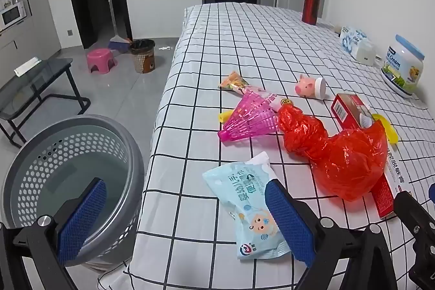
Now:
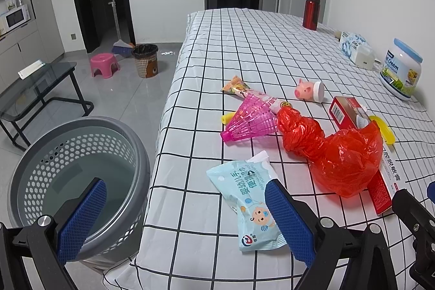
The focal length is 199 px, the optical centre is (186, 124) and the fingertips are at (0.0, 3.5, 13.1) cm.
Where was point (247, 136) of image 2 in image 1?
[246, 135]
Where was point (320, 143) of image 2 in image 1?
[324, 144]
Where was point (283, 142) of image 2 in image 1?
[284, 142]
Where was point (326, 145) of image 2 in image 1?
[329, 146]
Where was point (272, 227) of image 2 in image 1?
[273, 236]
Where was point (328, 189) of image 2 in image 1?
[331, 192]
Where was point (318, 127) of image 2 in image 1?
[321, 126]
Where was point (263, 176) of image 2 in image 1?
[263, 180]
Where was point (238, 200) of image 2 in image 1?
[236, 207]
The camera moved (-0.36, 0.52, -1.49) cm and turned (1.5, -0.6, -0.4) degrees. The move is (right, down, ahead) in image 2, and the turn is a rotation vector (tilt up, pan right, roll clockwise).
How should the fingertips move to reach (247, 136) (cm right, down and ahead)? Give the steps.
Match in image 1: (246, 135)
Lens distortion: small
With the camera's turn undone = (246, 135) rotated by (-1.5, 0.6, 0.4) degrees = (248, 141)
Shift in y = 141 - 136 = 5 px, too small to triangulate
Depth ≈ 24.7 cm
Right of the camera ≈ 7.8 cm
Down from the camera ≈ 1.5 cm
Offset = (right, down, depth) - fingertips = (7.8, 1.5, 24.7) - (0.0, 3.5, 13.1) = (7.8, -2.0, 11.6) cm
Would closing now pinch that exact spot? no
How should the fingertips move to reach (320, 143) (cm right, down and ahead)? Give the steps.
Match in image 1: (324, 144)
Lens distortion: too large to triangulate
Depth ≈ 18.6 cm
Right of the camera ≈ 15.1 cm
Down from the camera ≈ 2.2 cm
Offset = (right, down, depth) - fingertips = (15.1, 2.2, 18.6) - (0.0, 3.5, 13.1) = (15.1, -1.3, 5.5) cm
Would closing now pinch that exact spot? no
